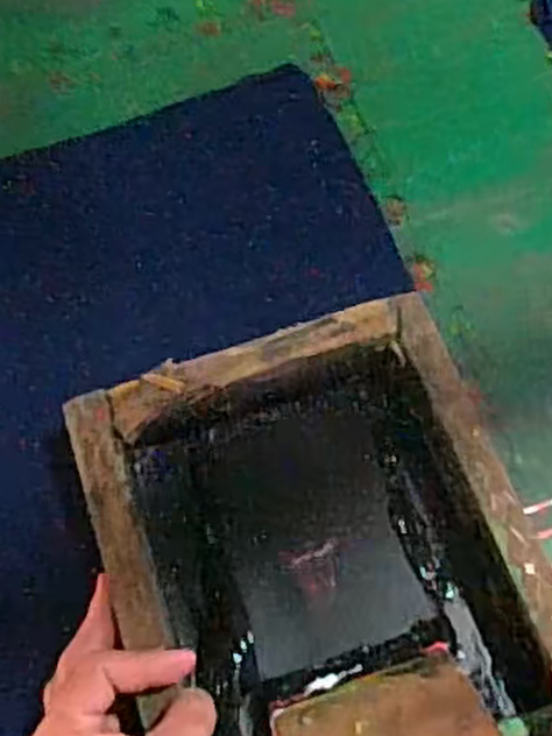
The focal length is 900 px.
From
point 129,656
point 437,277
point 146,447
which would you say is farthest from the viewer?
point 437,277

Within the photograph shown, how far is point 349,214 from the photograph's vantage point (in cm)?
66.2

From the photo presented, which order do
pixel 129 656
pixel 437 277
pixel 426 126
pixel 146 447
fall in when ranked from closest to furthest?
pixel 129 656, pixel 146 447, pixel 437 277, pixel 426 126

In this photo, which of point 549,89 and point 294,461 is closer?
point 294,461

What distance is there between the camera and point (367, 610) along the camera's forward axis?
524 mm

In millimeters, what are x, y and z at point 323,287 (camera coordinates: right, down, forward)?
(33, -58, 660)

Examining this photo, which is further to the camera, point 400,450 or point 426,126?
point 426,126

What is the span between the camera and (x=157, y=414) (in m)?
0.53

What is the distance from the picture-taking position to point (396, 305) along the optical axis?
1.807ft

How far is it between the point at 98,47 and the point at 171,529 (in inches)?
16.89

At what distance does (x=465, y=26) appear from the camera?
2.356ft

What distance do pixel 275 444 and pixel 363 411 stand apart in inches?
2.22

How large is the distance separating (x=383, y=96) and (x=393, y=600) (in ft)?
1.25

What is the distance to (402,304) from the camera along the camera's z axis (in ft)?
1.81

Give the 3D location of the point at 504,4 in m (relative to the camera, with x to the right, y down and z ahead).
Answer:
(0.176, -0.281, 0.722)

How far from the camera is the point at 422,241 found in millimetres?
643

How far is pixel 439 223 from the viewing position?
2.140ft

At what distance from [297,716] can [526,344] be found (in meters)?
0.28

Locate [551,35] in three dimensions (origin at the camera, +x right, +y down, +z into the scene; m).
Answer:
(0.209, -0.253, 0.713)

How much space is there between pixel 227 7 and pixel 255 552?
0.46 m

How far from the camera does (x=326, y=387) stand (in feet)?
1.80

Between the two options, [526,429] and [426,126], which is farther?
[426,126]

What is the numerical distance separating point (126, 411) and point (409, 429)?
169mm
